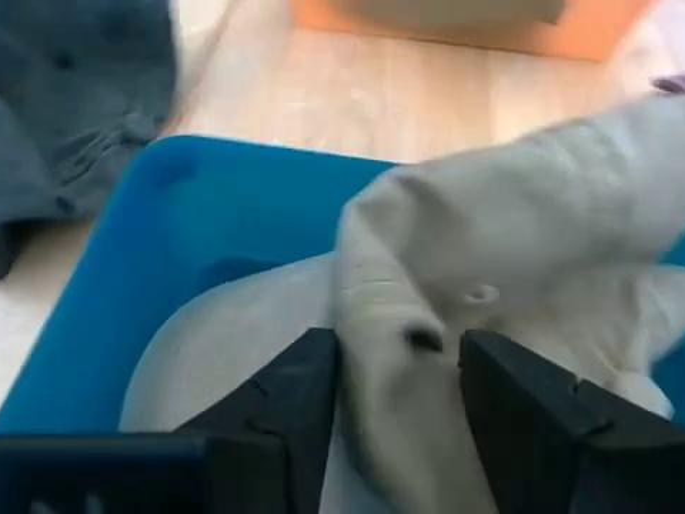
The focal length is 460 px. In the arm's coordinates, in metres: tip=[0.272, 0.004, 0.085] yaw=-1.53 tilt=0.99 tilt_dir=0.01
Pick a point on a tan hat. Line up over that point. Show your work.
Tan hat: pixel (393, 309)
Going straight down, the gripper lands at: (398, 339)
Error right in the image ≈ -0.003 m
Error up in the image ≈ -0.001 m
Image right, in the arm's axes = (cos(yaw), sin(yaw)) = (cos(-1.53), sin(-1.53)) = (0.041, -0.999)
Image up, in the arm's axes = (-sin(yaw), cos(yaw)) = (0.999, 0.041)
Move = error right × image right + error up × image up = -0.003 × (0.041, -0.999) + (-0.001) × (0.999, 0.041) = (-0.001, 0.003) m
Target = tip + move = (0.272, 0.004) + (-0.001, 0.003) = (0.271, 0.007) m
Distance to move = √((-0.001)² + 0.003²) = 0.003 m
Lined up to begin with (within 0.02 m)? 0.003 < 0.02, so yes
